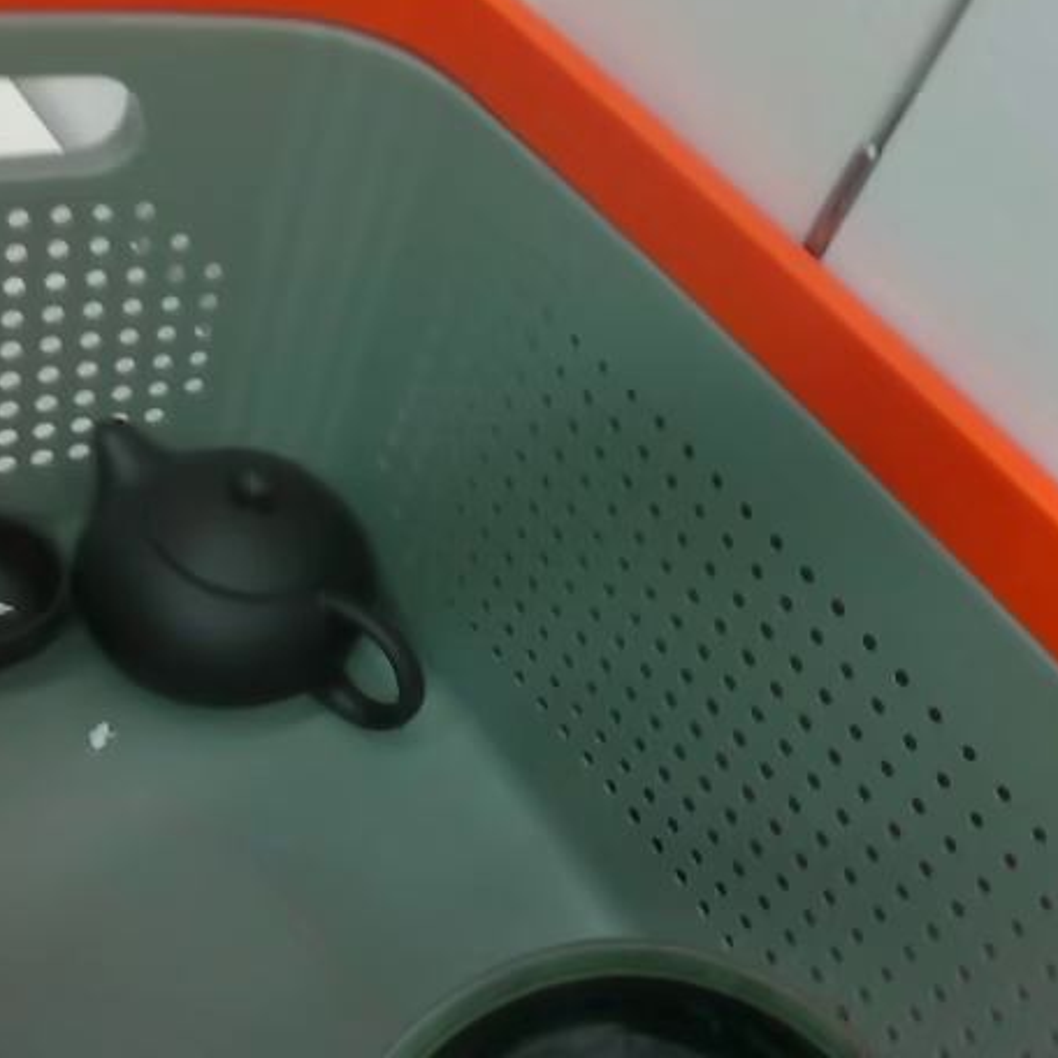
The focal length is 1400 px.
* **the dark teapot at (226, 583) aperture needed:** 3 in
